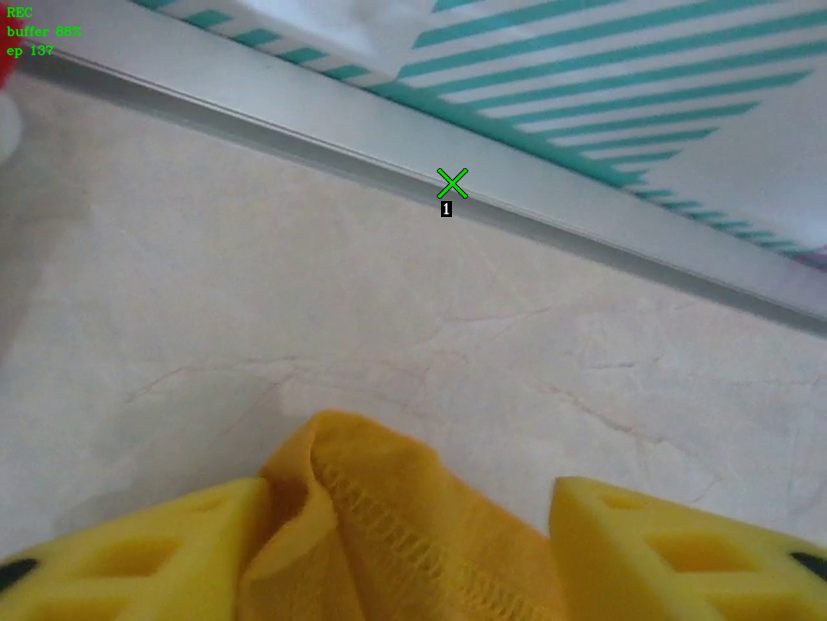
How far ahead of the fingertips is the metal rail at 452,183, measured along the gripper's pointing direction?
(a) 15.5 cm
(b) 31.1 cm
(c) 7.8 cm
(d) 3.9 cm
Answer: c
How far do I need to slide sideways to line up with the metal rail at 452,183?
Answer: 1.2 cm right
